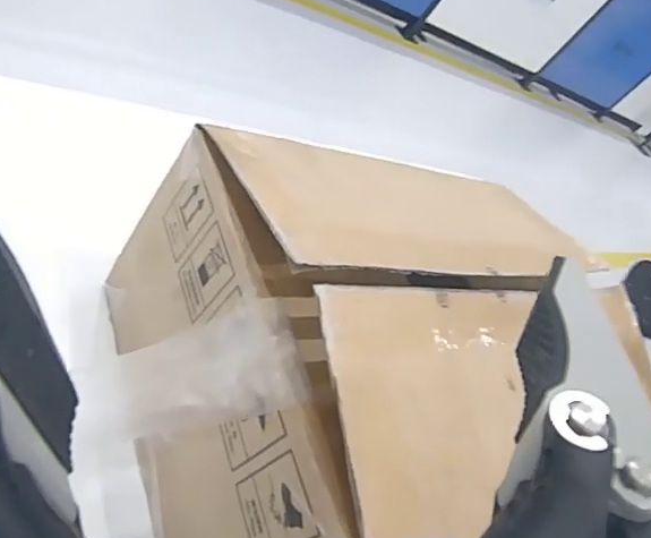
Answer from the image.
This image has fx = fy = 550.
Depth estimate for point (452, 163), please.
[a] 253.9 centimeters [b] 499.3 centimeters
a
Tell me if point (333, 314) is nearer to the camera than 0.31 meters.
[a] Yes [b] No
a
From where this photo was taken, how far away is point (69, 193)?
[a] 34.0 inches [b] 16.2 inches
b
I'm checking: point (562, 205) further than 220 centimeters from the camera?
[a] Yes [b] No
a
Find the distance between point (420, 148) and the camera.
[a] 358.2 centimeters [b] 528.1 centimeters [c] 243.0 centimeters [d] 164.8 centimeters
c
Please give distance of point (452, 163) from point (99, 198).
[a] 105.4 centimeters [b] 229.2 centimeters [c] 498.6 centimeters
b
